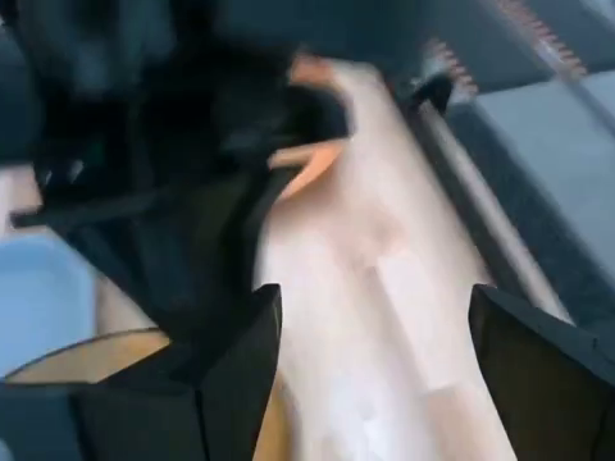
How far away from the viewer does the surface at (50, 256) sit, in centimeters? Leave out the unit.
35.8
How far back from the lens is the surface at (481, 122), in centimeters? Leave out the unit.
85.6
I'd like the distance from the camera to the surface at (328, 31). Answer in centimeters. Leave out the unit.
9.1
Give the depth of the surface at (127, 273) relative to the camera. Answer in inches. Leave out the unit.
4.9
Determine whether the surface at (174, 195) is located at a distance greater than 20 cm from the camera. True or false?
False.
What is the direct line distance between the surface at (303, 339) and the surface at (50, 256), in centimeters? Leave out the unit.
22.0
